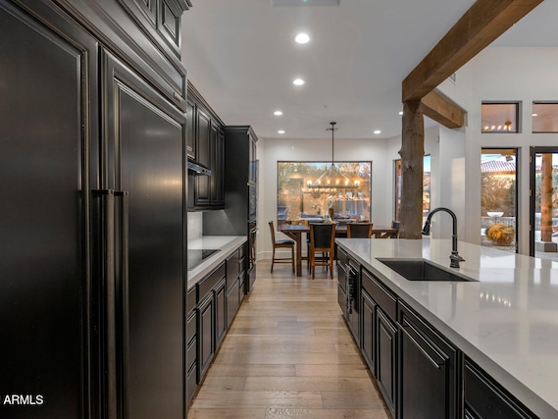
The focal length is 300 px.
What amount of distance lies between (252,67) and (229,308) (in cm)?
263

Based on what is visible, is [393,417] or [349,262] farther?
[349,262]

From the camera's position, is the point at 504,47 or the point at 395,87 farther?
the point at 504,47

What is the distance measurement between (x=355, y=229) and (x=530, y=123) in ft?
10.8

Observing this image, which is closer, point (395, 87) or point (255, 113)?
point (395, 87)

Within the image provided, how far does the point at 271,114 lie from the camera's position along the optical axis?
516 centimetres

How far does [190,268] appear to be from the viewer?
7.03 ft

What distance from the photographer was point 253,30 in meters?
2.66

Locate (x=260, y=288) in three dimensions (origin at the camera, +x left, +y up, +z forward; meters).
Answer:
(0.30, -1.27, 4.88)

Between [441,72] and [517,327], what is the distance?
103 inches

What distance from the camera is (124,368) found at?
95 centimetres

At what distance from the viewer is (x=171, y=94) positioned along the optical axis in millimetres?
1397

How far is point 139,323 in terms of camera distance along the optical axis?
1103 millimetres

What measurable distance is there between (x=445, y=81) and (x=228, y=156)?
323 centimetres

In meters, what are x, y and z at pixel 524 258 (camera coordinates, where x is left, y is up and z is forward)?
(-1.85, -0.37, 2.22)

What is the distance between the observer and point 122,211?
91 centimetres

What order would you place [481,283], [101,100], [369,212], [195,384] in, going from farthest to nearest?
[369,212] > [195,384] > [481,283] > [101,100]

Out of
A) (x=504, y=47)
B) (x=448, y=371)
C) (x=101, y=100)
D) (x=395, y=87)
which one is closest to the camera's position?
(x=101, y=100)

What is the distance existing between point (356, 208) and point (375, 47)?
4.98m

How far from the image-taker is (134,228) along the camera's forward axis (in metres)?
1.07

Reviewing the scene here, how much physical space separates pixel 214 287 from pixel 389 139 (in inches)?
241

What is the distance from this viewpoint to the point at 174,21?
155 cm

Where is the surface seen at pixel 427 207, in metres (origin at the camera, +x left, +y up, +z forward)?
(-3.23, 0.04, 6.45)
